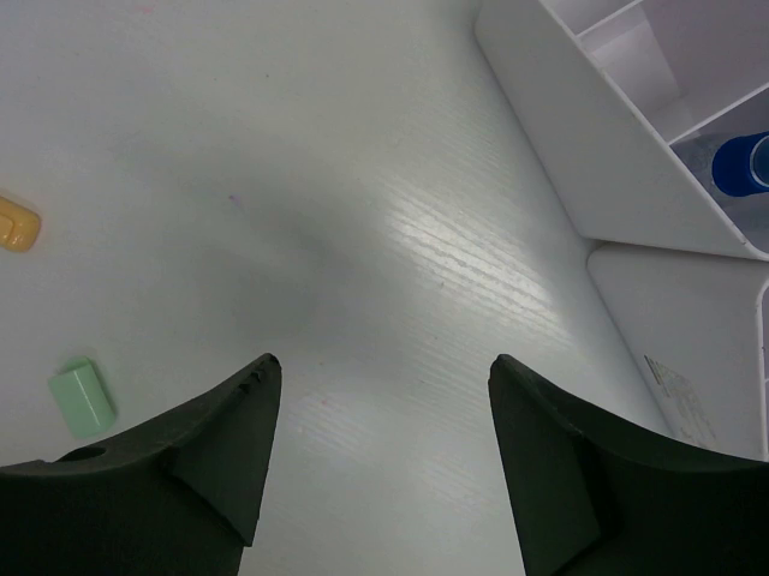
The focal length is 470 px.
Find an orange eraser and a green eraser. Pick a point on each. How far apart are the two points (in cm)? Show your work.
Orange eraser: at (19, 222), depth ~ 25.2 cm
Green eraser: at (76, 389), depth ~ 26.5 cm
Offset in the image plane ~ 9.5 cm
Depth offset = 26.5 - 25.2 = 1.3 cm
Total distance = sqrt(offset in the image plane**2 + depth offset**2) = sqrt(9.5**2 + 1.3**2) = 9.6 cm
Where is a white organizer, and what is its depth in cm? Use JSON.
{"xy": [607, 81], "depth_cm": 17.3}
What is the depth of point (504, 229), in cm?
27.6
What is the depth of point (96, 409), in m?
0.270
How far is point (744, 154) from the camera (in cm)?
17.1
